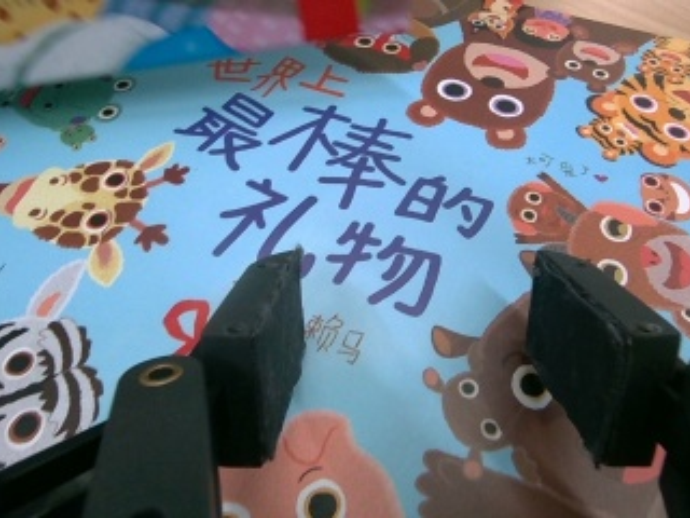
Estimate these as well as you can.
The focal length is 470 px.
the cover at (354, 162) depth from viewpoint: 13.9 centimeters
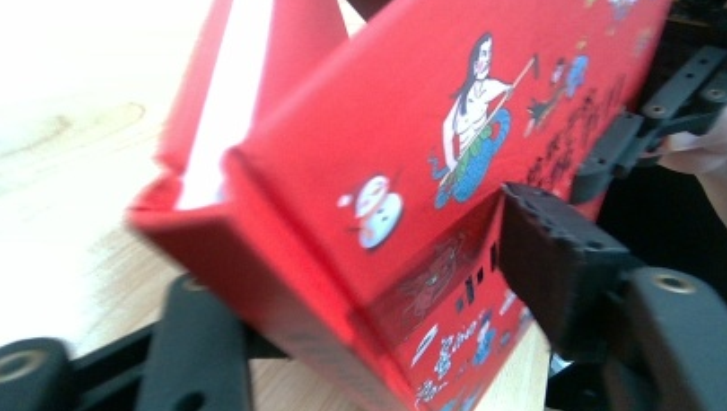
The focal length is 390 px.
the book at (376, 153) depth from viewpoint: 6.5 centimeters
